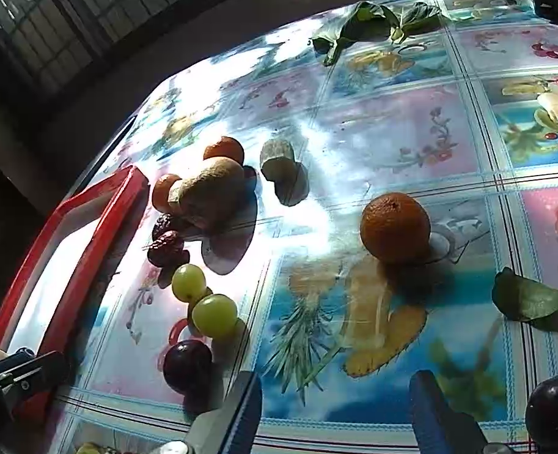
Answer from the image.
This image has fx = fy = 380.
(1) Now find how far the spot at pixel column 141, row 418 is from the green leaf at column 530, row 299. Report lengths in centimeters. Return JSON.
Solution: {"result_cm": 22.4}
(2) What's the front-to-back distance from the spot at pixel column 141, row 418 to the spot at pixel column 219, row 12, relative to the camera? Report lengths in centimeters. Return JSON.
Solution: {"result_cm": 113.4}
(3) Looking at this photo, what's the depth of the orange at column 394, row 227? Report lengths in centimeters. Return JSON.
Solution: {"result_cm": 17.4}
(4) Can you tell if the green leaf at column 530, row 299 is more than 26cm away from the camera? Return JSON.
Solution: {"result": false}
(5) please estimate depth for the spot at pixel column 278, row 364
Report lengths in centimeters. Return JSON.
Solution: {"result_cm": 18.2}
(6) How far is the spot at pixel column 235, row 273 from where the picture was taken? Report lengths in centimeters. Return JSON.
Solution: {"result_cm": 24.6}
